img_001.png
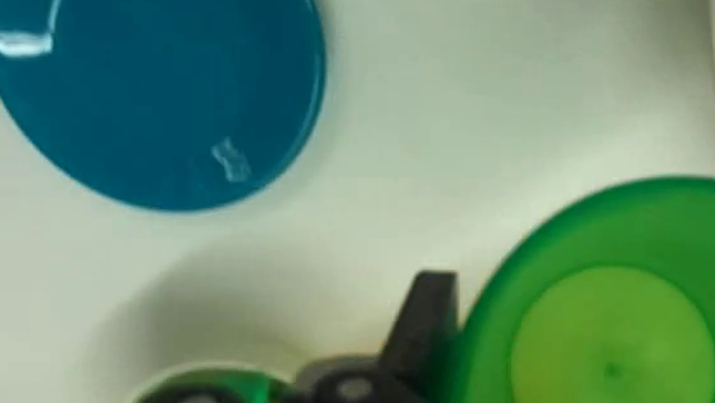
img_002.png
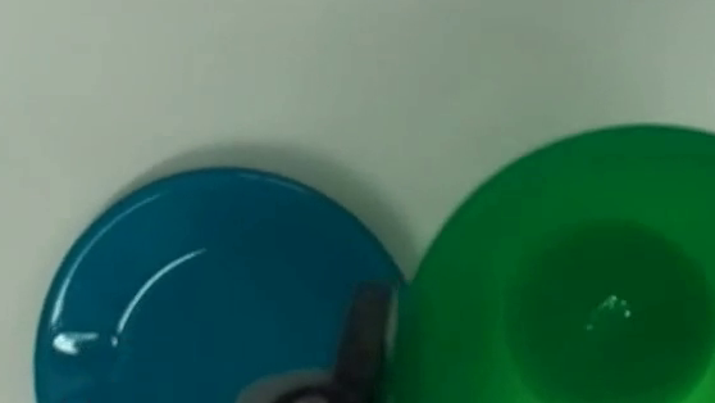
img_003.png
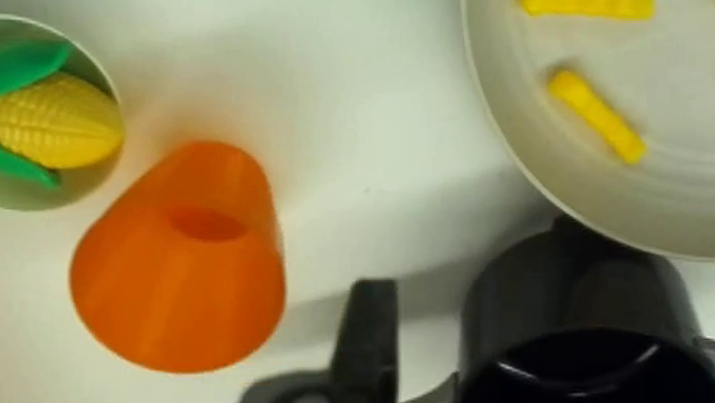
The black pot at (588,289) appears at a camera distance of 37.2 cm.
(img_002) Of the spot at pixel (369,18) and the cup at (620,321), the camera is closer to the cup at (620,321).
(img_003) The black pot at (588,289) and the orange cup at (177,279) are 15.9 cm apart.
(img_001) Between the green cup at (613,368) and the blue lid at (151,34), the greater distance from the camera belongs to the blue lid.
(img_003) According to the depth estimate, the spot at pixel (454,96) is 39.5 cm from the camera.
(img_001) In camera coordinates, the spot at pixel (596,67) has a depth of 25.6 cm.
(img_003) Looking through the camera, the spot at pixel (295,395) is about 11.8 cm away.
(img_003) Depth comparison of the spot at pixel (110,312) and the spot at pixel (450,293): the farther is the spot at pixel (450,293).
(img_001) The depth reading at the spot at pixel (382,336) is 30.2 cm.
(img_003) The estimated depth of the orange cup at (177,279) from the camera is 35.0 cm.
